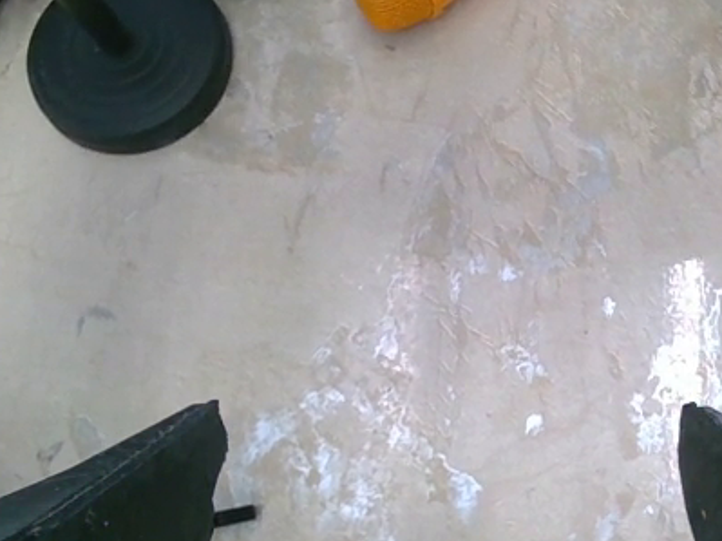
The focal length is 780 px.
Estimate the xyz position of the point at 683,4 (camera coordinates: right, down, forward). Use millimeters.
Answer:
(181, -150, 417)

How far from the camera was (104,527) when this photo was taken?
0.347ft

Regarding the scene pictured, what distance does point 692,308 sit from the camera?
0.371 meters

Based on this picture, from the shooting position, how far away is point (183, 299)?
419 millimetres

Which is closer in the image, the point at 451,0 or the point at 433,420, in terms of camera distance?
the point at 433,420

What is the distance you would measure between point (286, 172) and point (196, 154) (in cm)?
5.1

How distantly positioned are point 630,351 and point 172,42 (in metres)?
0.293

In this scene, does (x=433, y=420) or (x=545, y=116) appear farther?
(x=545, y=116)

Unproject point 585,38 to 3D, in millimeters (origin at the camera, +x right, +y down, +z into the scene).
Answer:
(125, -129, 421)

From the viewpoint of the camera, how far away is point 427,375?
0.386 m

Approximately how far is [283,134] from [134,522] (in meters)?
0.339

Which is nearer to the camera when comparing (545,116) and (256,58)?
(545,116)

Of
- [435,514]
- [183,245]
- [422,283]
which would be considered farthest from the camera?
[183,245]

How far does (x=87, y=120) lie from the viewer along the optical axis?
44.0 cm

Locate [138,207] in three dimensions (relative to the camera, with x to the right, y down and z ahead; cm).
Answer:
(-11.5, -3.3, 43.8)

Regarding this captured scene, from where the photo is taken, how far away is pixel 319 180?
0.425 m

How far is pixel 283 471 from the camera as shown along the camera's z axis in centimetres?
38.6

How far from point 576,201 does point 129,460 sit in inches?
12.69

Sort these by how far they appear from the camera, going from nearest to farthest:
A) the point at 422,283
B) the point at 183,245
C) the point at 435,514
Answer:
the point at 435,514 → the point at 422,283 → the point at 183,245

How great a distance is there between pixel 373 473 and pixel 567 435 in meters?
0.096

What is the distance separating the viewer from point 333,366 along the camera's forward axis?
0.396 metres

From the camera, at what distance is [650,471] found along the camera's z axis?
0.354 m

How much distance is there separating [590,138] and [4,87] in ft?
1.068
